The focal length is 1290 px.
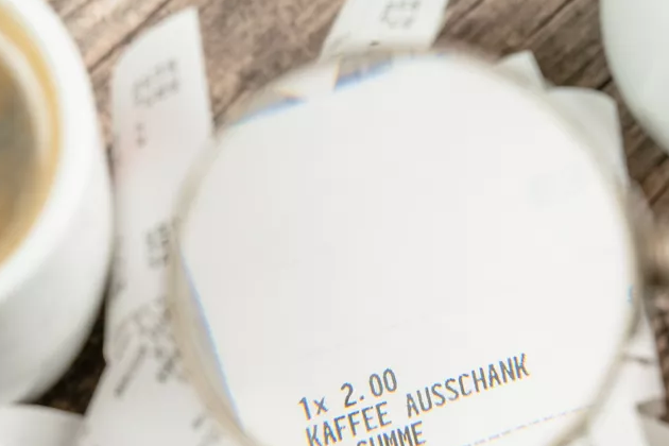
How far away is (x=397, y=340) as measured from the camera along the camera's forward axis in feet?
1.26

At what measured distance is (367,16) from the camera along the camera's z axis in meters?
0.43

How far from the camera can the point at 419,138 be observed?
0.40 meters

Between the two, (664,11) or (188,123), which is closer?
(664,11)

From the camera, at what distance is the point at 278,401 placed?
0.38 meters

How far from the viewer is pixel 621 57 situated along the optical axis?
1.30 feet

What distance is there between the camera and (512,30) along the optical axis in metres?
0.44

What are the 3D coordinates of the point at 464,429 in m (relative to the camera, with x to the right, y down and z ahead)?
(0.04, 0.06, 0.37)

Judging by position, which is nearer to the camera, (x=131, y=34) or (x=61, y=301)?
(x=61, y=301)

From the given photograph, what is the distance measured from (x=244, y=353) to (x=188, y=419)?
0.03 metres

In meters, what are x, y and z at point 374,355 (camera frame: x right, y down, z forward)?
(0.01, 0.04, 0.38)

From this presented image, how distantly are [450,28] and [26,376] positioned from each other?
0.60ft

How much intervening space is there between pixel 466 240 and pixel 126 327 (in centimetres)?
11

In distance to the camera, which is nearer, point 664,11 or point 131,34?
point 664,11

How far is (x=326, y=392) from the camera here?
384 millimetres

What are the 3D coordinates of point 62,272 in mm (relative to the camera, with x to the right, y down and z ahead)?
(-75, 14, 357)

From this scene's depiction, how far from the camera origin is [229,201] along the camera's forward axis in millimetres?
410

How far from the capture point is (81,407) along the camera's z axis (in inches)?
16.8

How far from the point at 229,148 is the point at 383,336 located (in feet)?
0.27

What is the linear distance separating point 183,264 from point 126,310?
2cm

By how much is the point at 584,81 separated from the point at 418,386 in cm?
12
